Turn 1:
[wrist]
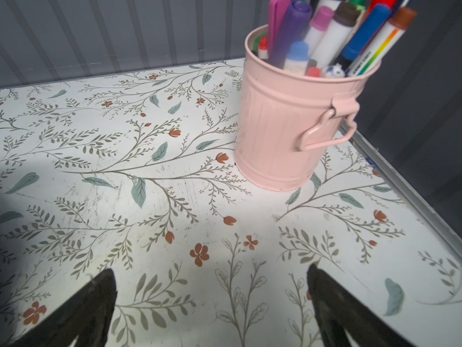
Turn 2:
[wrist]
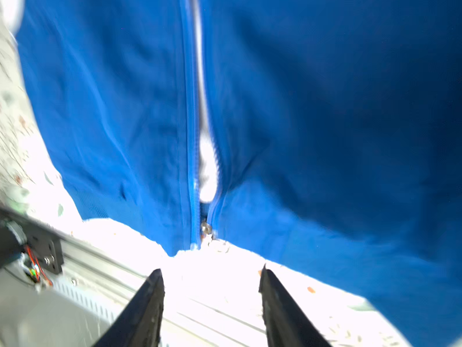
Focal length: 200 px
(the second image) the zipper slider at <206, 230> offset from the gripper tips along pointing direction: 3.1 in.
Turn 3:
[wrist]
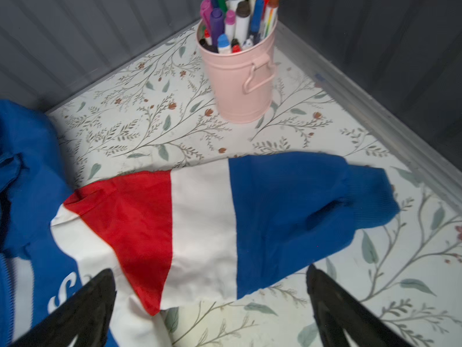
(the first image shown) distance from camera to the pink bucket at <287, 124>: 5.9 in.
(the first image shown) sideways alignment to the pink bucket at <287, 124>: Right by 2.1 in.
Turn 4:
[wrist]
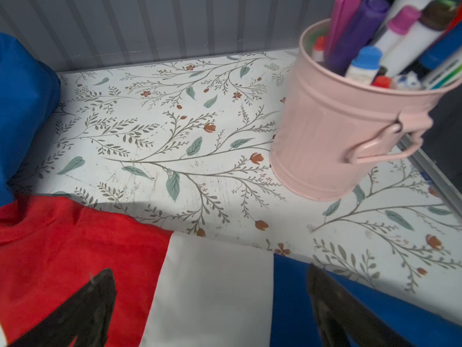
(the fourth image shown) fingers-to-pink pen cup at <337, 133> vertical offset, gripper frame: Up by 1.9 in.
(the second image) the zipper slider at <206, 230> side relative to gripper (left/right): Left.
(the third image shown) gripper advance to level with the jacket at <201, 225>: 5.6 in.
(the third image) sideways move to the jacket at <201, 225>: Left by 0.9 in.
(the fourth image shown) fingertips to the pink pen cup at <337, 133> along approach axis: 2.9 in.
